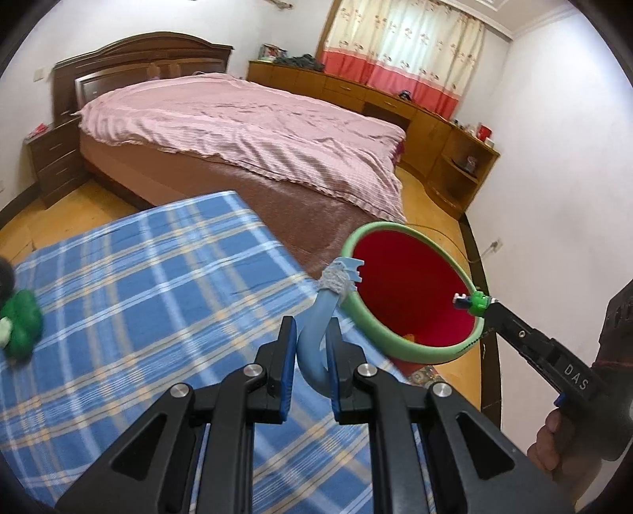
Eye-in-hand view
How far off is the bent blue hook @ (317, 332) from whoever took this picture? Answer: 10.8 centimetres
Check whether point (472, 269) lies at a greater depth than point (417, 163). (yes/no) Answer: no
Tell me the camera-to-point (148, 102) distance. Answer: 100.8 centimetres
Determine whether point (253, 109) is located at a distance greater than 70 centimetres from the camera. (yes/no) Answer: yes
